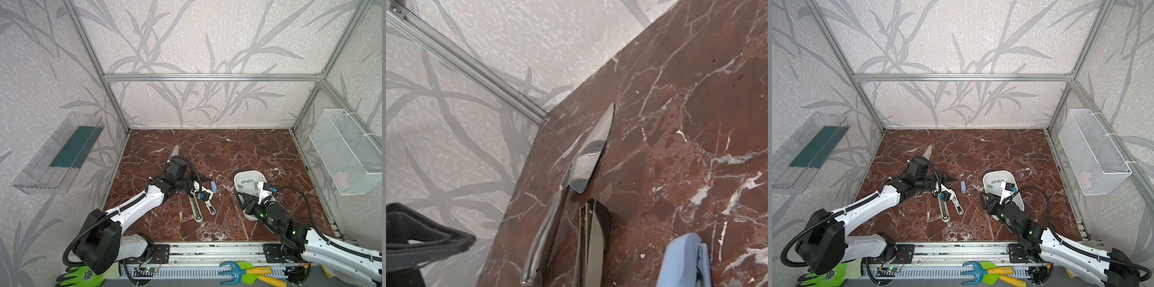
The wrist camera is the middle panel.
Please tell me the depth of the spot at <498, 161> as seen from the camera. Roughly 35.5 inches.
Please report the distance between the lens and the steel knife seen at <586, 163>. 21.0 inches.
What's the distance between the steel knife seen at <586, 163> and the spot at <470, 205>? That's roughly 15.7 inches.
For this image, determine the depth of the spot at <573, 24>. Depth: 29.9 inches.
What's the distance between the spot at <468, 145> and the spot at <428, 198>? roughly 5.7 inches
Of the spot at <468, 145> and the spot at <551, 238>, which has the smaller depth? It's the spot at <551, 238>.
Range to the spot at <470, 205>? The spot at <470, 205> sits about 32.6 inches away.
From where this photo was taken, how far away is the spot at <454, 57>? 35.5 inches, roughly.
